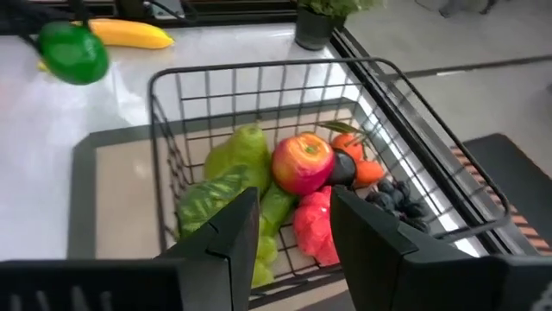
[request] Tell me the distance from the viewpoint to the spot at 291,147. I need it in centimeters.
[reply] 27.8 centimeters.
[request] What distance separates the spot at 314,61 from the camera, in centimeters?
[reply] 31.2 centimeters.
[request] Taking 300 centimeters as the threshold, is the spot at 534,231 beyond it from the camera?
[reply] No.
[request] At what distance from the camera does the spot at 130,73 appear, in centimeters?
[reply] 43.0 centimeters.
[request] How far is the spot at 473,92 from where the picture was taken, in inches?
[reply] 78.3 inches.
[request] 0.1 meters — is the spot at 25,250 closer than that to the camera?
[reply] No.
